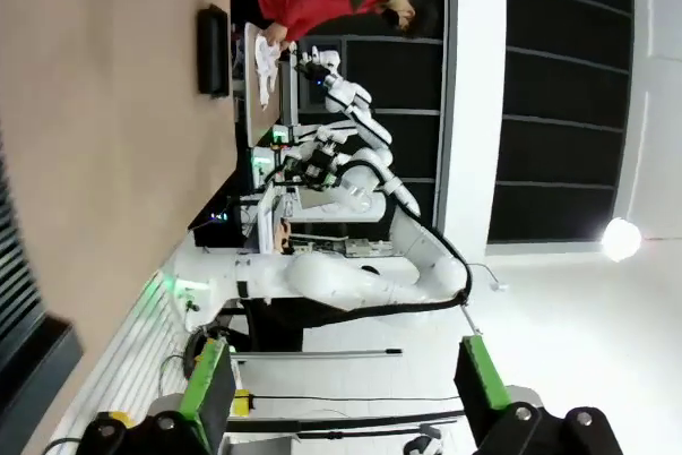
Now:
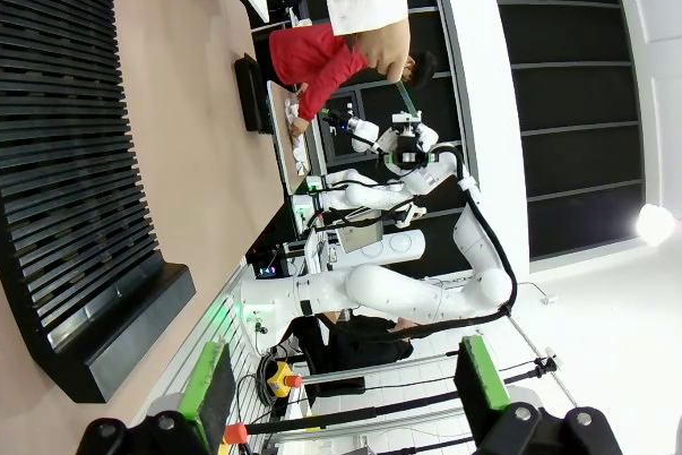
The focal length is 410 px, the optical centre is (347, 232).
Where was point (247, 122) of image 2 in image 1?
[200, 84]
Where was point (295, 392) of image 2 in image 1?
hidden
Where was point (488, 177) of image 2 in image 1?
[460, 152]
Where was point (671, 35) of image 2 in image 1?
[676, 56]
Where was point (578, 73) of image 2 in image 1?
[573, 69]
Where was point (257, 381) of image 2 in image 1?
[184, 361]
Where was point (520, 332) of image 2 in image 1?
[465, 314]
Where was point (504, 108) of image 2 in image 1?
[491, 88]
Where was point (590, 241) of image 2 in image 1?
[551, 236]
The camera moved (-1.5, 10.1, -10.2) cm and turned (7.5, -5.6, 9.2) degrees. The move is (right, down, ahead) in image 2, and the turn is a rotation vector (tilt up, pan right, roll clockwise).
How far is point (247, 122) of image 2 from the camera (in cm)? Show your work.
In image 1: (200, 84)
Lens distortion: too large to triangulate
Depth ≈ 87.4 cm
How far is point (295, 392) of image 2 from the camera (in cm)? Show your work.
In image 1: hidden, so can't triangulate
Depth ≈ 126.5 cm
